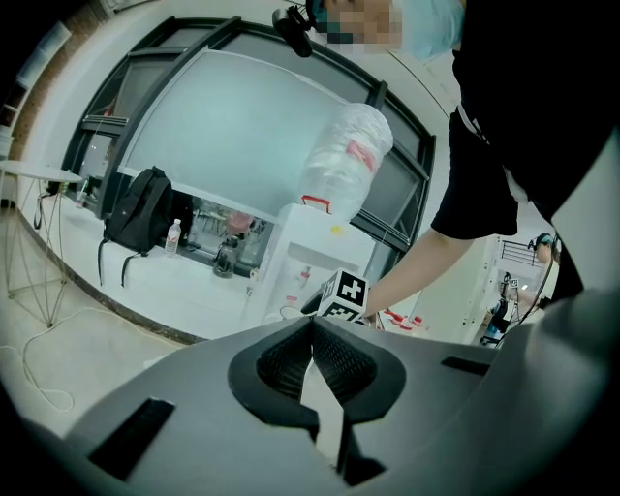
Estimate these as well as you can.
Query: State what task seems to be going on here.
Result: A person seems to be handling or setting up equipment with a marker cube near the gripper, though the exact task isn't clear.
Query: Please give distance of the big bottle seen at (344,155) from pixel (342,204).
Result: 6.8 in
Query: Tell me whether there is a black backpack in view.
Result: Yes, there is.
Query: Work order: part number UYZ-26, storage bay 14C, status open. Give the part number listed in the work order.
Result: The part number listed is UYZ-26.
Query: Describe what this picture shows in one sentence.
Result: A fisheye view over a gripper's dark jaws shows a person in a black short-sleeved top reaching toward a cube with black-and-white markers, in a room with a large curved-looking window, a white water dispenser and a black backpack.
